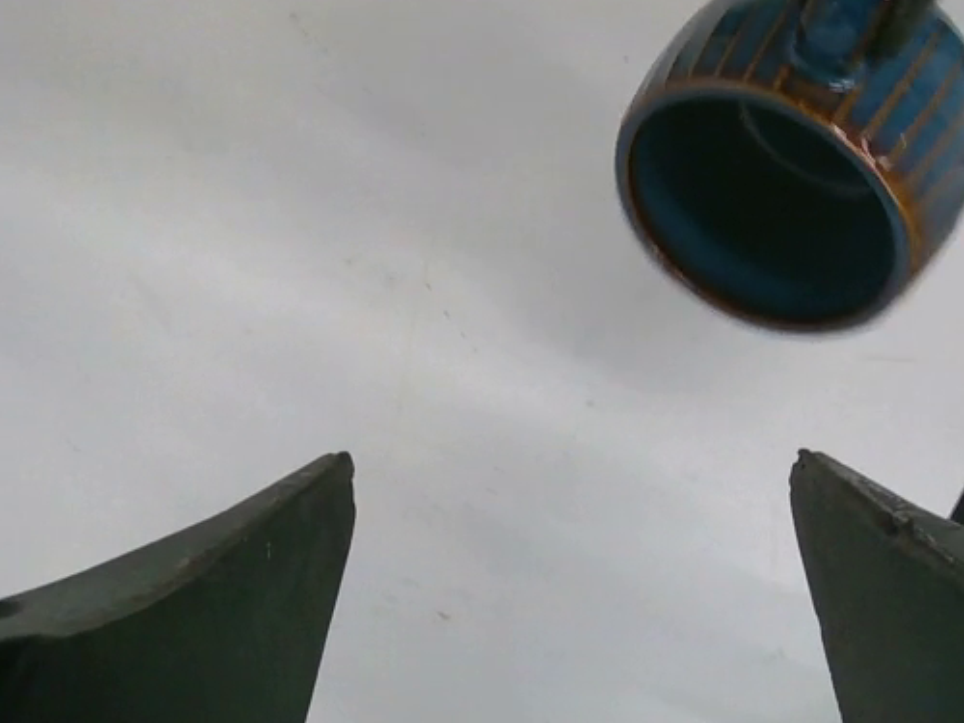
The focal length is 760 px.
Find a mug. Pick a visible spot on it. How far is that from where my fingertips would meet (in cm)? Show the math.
Where the fingertips would meet: at (571, 467), depth ≈ 14.9 cm
Mug: at (799, 170), depth ≈ 20.9 cm
Ahead = object depth - fingertip depth = 20.9 - 14.9 = 6.0 cm
Right of the fingertips ≈ 6.3 cm
Down from the fingertips ≈ -7.5 cm
Total distance = sqrt(ahead^2 + right^2 + down^2) = sqrt(6.0^2 + 6.3^2 + (-7.5)^2) = 11.5 cm
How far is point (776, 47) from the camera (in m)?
0.153
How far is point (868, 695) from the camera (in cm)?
11.2
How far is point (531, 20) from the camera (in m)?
0.387
